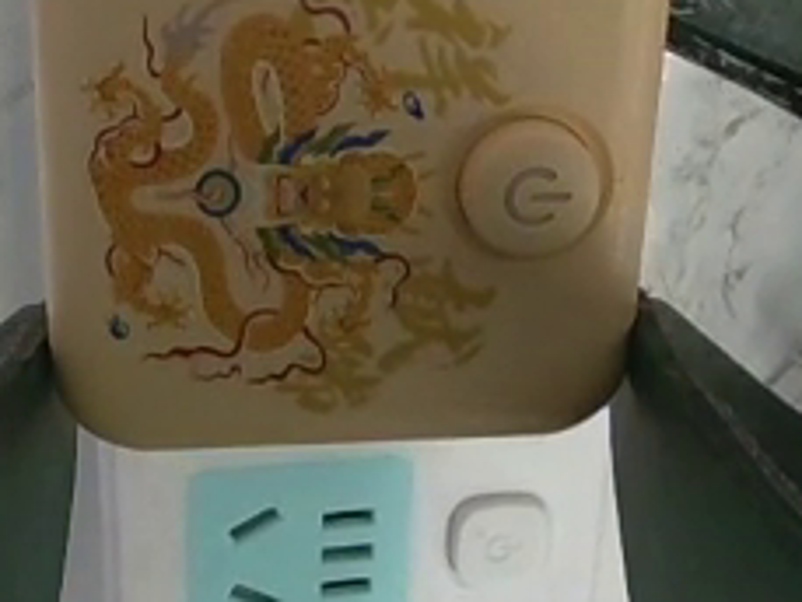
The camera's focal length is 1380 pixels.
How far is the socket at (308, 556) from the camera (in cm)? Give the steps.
Physical size ~ 3.1 cm
Edges: (190, 561), (407, 552)
Size in pixels = sqrt((407 - 190)**2 + (561 - 552)**2) = 217 px
Distance = focal length * physical size / size in pixels = 1380 * 3.1 / 217 = 19.7 cm
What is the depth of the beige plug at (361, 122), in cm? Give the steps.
Physical size ~ 5.5 cm
Edges: (40, 122), (653, 122)
Size in pixels = 653 - 40 = 613 px
Distance = focal length * physical size / size in pixels = 1380 * 5.5 / 613 = 12.4 cm
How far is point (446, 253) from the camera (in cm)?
12.6
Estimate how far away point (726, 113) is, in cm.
26.0
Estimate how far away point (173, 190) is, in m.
0.121
